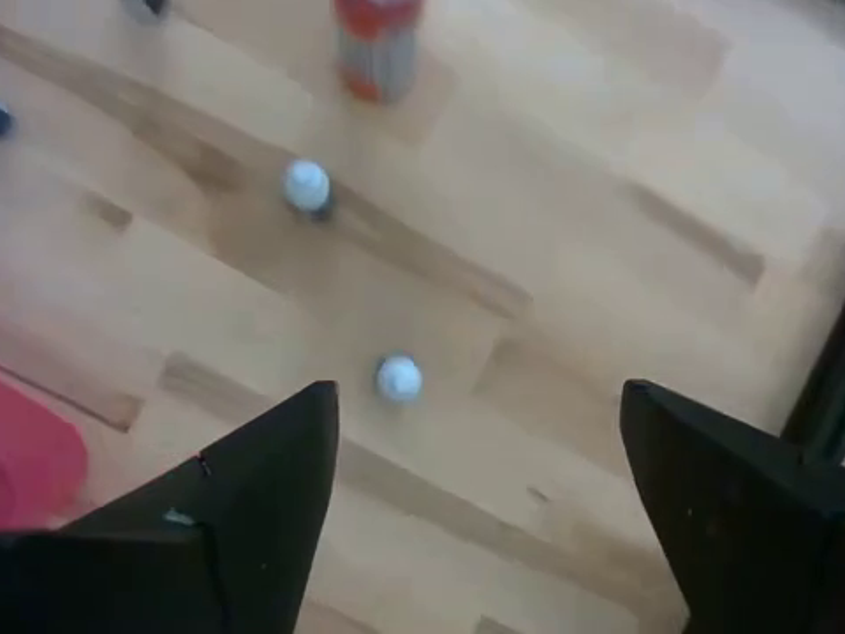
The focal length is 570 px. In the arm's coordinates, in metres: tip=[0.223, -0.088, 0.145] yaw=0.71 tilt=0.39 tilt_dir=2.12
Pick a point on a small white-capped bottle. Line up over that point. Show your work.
Small white-capped bottle: at (396, 377)
Spot straight below the gripper: (441, 364)
Error right in the picture ≈ -0.021 m
Error up in the picture ≈ -0.006 m
Picture right, in the arm's axes = (cos(yaw), sin(yaw)) = (cos(0.71), sin(0.71)) = (0.758, 0.652)
Picture up, in the arm's axes = (-sin(yaw), cos(yaw)) = (-0.652, 0.758)
Move = error right * picture right + error up * picture up = -0.021 * (0.758, 0.652) + (-0.006) * (-0.652, 0.758) = (-0.012, -0.018) m
Goal = tip + move = (0.223, -0.088) + (-0.012, -0.018) = (0.211, -0.106) m
Length of the move = sqrt((-0.012)^2 + (-0.018)^2) = 0.022 m
Lined up before the move (within 0.02 m)? 0.022 >= 0.02, so no
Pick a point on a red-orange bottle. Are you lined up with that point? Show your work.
Red-orange bottle: at (379, 50)
Spot straight below the gripper: (441, 364)
Error right in the picture ≈ -0.028 m
Error up in the picture ≈ 0.126 m
Picture right, in the arm's axes = (cos(yaw), sin(yaw)) = (cos(0.71), sin(0.71)) = (0.758, 0.652)
Picture up, in the arm's axes = (-sin(yaw), cos(yaw)) = (-0.652, 0.758)
Move = error right * picture right + error up * picture up = -0.028 * (0.758, 0.652) + 0.126 * (-0.652, 0.758) = (-0.103, 0.077) m
Goal = tip + move = (0.223, -0.088) + (-0.103, 0.077) = (0.120, -0.011) m
Length of the move = sqrt((-0.103)^2 + 0.077^2) = 0.129 m
Lined up (within 0.02 m)? 0.129 >= 0.02, so no
